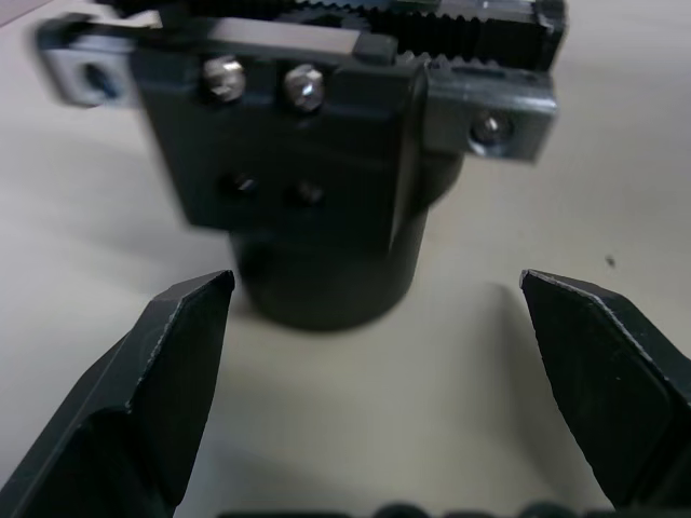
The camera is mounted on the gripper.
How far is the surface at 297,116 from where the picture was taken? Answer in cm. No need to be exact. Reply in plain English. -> Estimated at 6 centimetres.
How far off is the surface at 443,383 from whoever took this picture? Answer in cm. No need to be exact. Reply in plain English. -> Looks like 9 centimetres.
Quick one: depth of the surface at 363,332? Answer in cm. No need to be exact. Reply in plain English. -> The surface at 363,332 sits about 10 centimetres away.
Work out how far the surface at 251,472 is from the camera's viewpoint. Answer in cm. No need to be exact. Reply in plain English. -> 8 centimetres, roughly.
